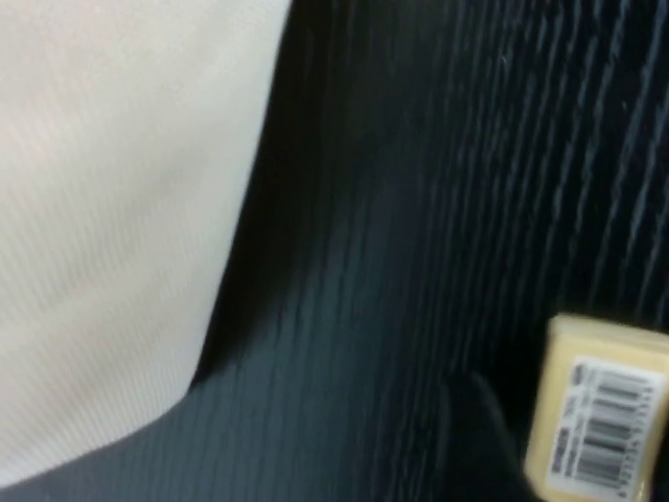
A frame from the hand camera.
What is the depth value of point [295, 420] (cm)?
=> around 15.8 cm
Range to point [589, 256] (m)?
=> around 0.130 m
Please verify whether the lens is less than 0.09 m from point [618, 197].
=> no
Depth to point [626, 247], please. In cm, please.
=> around 12.8 cm
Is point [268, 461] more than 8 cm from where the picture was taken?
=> yes
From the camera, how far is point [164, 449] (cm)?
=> around 17.0 cm
